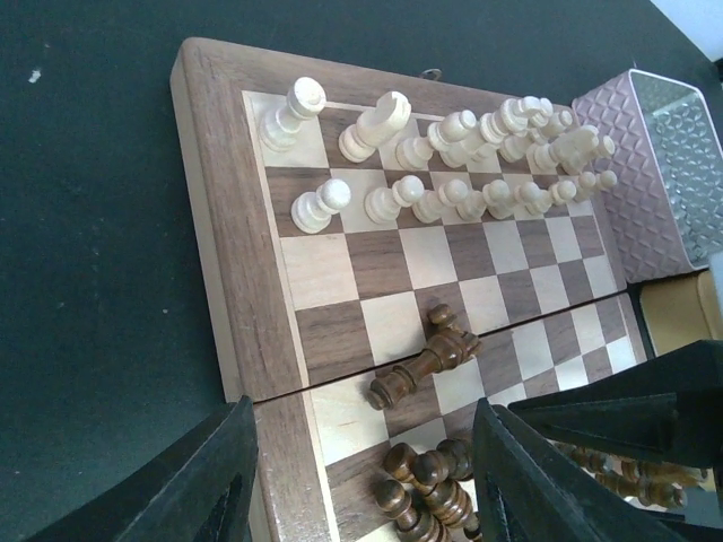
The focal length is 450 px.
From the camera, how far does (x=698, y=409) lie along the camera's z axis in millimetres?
143

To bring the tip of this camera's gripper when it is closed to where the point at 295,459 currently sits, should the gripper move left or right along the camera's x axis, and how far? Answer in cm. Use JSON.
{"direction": "left", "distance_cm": 2.5}

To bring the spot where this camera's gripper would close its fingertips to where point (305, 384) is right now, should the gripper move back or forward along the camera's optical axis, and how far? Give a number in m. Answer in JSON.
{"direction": "forward", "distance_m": 0.069}

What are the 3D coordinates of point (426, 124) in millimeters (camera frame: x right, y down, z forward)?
(34, -80, 237)

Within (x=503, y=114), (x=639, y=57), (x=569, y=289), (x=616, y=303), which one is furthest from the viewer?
(x=639, y=57)

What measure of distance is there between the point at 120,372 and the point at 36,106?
0.100 m

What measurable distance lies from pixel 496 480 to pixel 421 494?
103mm

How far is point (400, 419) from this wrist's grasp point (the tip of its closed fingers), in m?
0.095

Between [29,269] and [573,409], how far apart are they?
7.73 inches

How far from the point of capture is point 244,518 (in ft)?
0.304

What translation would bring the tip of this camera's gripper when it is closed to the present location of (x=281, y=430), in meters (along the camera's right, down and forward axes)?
(-0.029, 0.022, 0.061)

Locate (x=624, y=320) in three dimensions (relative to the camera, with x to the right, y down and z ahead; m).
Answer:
(0.183, 0.032, 0.308)

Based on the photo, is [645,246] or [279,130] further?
[645,246]

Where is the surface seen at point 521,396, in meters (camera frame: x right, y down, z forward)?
(0.083, 0.064, 0.231)

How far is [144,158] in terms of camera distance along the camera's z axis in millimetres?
175

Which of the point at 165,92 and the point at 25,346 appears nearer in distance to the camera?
the point at 25,346

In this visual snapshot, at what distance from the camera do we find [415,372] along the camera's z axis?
181 millimetres

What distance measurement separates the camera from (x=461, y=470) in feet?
0.563

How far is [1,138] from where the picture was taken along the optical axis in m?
0.150

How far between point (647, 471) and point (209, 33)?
334 millimetres

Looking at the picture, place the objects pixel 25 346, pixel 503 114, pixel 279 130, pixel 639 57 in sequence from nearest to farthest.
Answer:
pixel 25 346
pixel 279 130
pixel 503 114
pixel 639 57

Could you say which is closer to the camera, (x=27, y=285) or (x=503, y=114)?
(x=27, y=285)

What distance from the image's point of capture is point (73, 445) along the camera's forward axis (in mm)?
143

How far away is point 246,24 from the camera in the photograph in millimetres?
216

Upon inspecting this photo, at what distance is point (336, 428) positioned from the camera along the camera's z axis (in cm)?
16.8

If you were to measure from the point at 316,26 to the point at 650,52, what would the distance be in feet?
1.650

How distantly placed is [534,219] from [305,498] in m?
0.206
